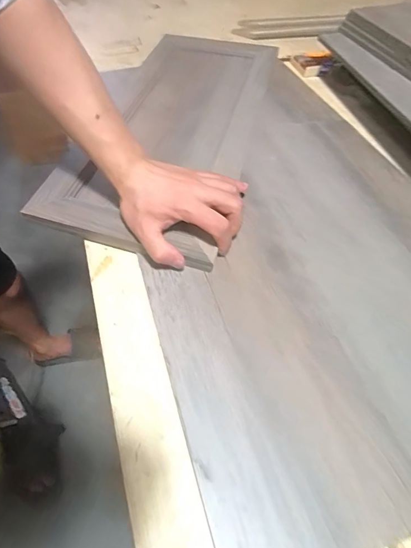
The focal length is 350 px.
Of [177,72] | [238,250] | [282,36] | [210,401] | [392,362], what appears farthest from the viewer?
[282,36]

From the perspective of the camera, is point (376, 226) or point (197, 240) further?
point (376, 226)

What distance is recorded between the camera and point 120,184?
1.173 ft

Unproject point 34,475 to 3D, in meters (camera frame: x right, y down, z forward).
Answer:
(-0.473, 0.536, 0.971)

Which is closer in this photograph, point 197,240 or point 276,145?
point 197,240

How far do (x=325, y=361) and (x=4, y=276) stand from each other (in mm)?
658

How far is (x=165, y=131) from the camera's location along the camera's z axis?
502 millimetres

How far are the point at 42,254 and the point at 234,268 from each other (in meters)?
1.198

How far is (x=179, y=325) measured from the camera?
34.3cm

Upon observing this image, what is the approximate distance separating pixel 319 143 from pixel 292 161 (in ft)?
0.209

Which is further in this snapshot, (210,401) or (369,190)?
(369,190)

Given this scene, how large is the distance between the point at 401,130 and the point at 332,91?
13.9 cm

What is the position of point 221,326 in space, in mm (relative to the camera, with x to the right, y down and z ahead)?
(13, 47, 349)

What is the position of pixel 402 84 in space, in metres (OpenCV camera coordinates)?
(0.286, -0.283, 0.518)

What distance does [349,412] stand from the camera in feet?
1.050

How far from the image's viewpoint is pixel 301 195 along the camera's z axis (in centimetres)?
46.0

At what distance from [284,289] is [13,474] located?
3.225 ft

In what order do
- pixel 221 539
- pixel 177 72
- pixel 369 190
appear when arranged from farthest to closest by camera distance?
pixel 177 72 → pixel 369 190 → pixel 221 539

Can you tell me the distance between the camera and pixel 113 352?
1.084 ft

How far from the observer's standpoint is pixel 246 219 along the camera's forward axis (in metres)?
0.427

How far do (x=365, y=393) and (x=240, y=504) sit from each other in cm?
13.8

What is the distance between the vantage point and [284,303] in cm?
36.9

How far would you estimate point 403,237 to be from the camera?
432 millimetres
